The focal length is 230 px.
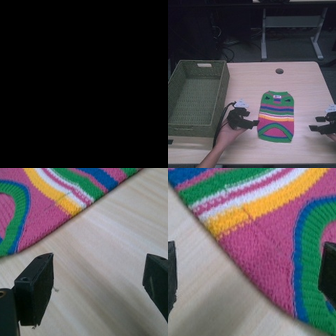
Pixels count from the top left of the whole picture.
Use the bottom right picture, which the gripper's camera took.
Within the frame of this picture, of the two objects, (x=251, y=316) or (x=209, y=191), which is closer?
(x=251, y=316)

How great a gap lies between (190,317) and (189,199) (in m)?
0.08

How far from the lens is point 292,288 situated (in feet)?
0.50

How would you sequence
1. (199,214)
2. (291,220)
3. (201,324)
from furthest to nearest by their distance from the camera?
1. (291,220)
2. (199,214)
3. (201,324)

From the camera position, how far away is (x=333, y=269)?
0.10 m

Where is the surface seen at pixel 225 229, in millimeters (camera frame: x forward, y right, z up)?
(156, -19, 16)

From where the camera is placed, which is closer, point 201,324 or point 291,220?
point 201,324

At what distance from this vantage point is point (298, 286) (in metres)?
0.15

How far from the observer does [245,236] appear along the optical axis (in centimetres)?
15.8

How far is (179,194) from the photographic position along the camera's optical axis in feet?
0.53

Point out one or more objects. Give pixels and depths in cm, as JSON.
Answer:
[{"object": "sweater", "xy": [279, 206], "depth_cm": 18.0}]

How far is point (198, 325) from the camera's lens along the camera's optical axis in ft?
0.43

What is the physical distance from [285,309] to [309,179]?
0.12 m

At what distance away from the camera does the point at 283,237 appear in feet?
0.55

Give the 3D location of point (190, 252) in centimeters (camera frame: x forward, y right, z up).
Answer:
(14.8, -4.1, 0.0)

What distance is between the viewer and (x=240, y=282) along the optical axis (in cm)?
15.1

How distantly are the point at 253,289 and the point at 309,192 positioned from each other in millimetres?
99

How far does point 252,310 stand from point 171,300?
0.212 feet
